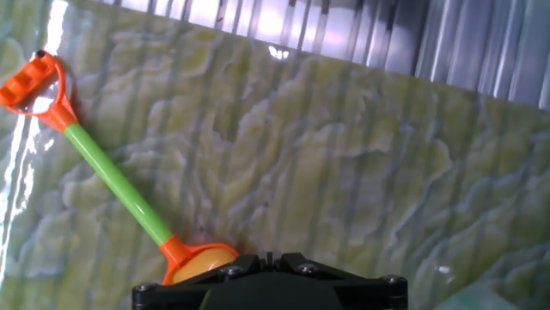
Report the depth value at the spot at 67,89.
Approx. 451 millimeters
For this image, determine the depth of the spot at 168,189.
Approx. 458 millimeters
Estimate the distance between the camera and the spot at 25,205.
Approx. 452 millimeters
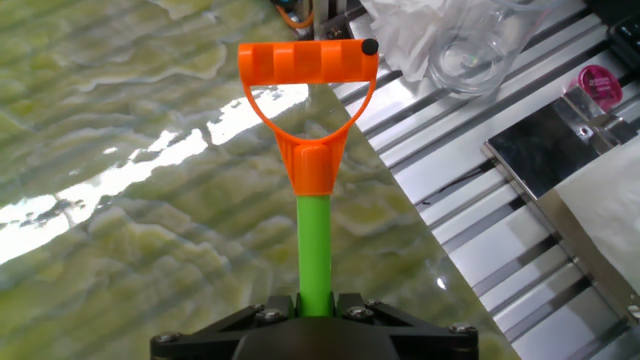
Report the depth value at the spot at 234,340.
Approx. 116 millimeters
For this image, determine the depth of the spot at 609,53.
Approx. 441 millimeters
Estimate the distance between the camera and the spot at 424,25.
Approx. 412 millimeters
